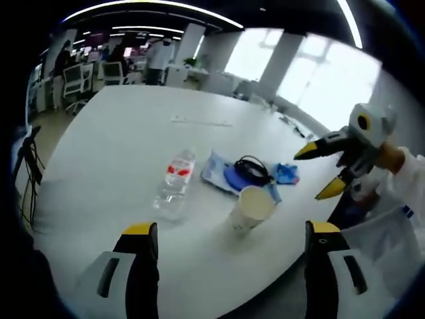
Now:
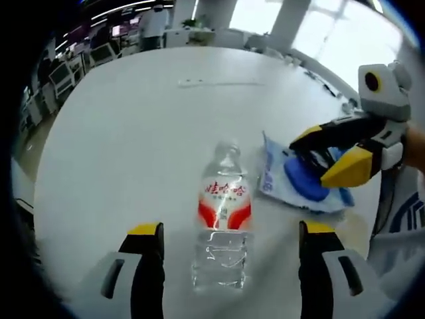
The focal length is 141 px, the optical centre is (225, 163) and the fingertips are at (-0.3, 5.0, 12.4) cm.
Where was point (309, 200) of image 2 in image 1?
[235, 189]
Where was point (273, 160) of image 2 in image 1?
[215, 165]
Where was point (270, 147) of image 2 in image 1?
[215, 158]
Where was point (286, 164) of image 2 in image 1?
[225, 170]
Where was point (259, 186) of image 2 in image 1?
[201, 174]
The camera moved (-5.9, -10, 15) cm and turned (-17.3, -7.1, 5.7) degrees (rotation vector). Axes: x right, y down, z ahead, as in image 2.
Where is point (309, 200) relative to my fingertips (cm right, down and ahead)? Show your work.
In image 1: (235, 189)
Lens distortion: too large to triangulate
Estimated depth ≈ 19.0 cm
Right of the camera ≈ 13.4 cm
Down from the camera ≈ 5.8 cm
From the fingertips = (right, down, depth) − fingertips = (13.4, 5.8, 19.0) − (-0.3, 5.0, 12.4) = (13.7, 0.8, 6.6) cm
Between the fingers? no
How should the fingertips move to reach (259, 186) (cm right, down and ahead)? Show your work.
In image 1: (201, 174)
Lens distortion: small
With the camera's turn undone = (201, 174) rotated by (17.3, 7.1, -5.7) degrees = (218, 133)
Shift in y = 133 − 186 = -53 px
Pixels from centre = 133 − 163 = -30 px
Depth = (focal length × move down − pixels from centre × move ahead) / shift = (141 × (-10) − (-30) × 15) / (-53) = (-1410 − (-450)) / (-53) = -960 / (-53) = 18.1 cm
Right of the camera = (x − centre x) × depth / focal length = (259 − 225) × 18.1 / 141 = 4.4 cm
Down from the camera = (y − centre y) × depth / focal length = (186 − 163) × 18.1 / 141 = 3.0 cm
From the fingertips = (right, down, depth) − fingertips = (4.4, 3.0, 18.1) − (-0.3, 5.0, 12.4) = (4.7, -2.0, 5.7) cm
Between the fingers? no
